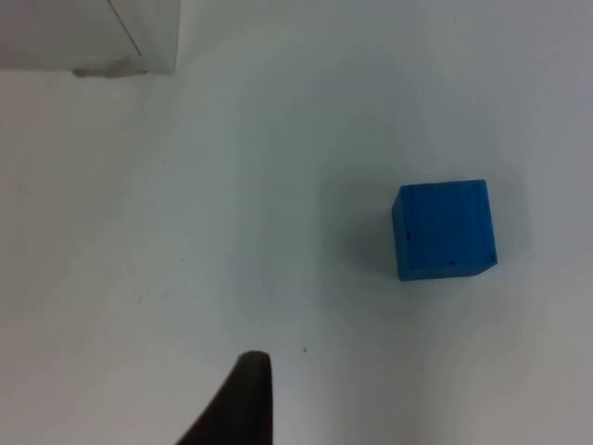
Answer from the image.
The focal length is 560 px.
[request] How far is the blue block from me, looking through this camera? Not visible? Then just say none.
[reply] 12.5 inches
